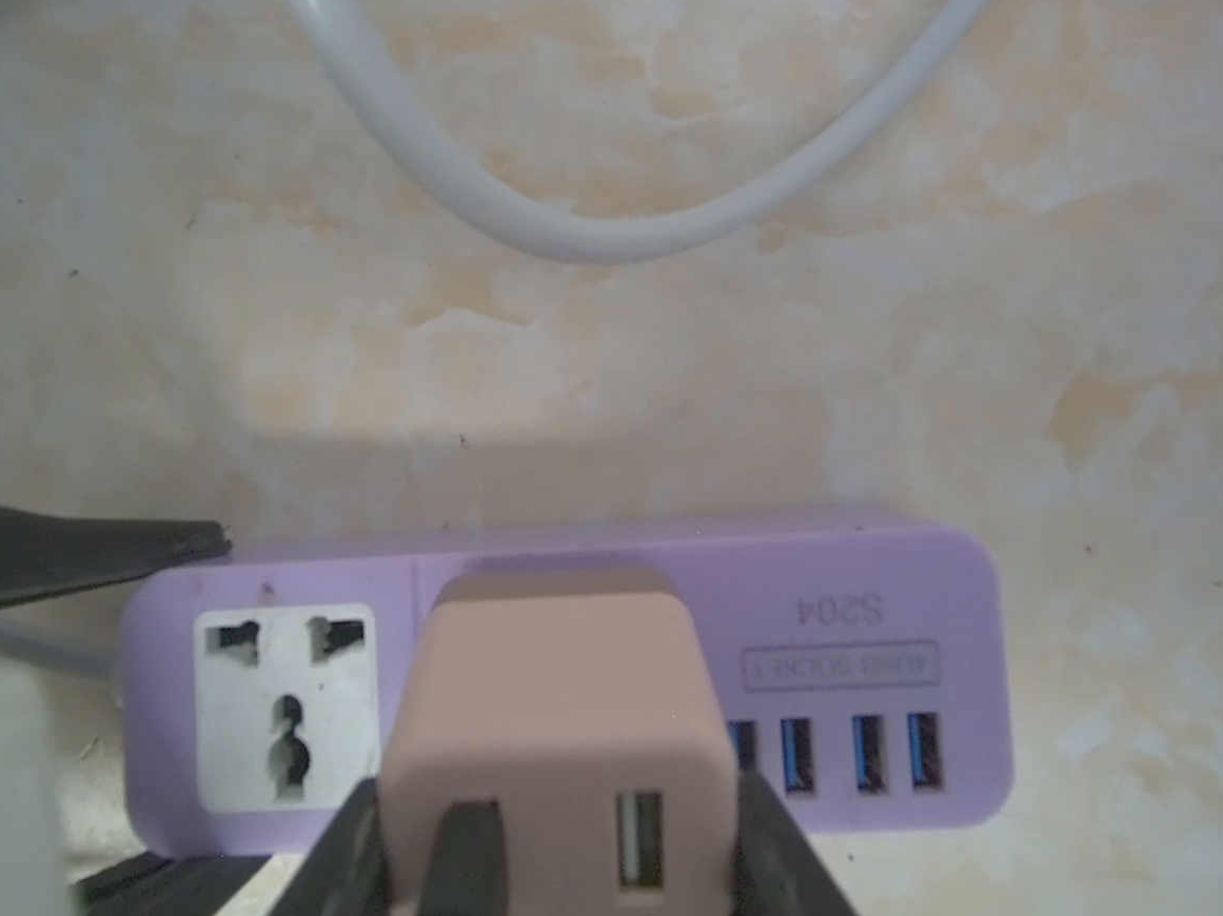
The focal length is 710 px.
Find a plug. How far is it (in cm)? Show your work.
Location: (558, 719)
Edges: (384, 759), (732, 750)
Apparent size = √((732 - 384)² + (759 - 750)²) = 348 px
Real size ≈ 3.9 cm
Depth = focal length × real size / apparent size = 710 × 3.9 / 348 = 8.0 cm
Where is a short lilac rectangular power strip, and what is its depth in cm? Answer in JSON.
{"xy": [846, 614], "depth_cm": 12.0}
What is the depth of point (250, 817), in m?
0.123
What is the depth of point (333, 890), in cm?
7.1
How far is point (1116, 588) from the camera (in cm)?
15.2
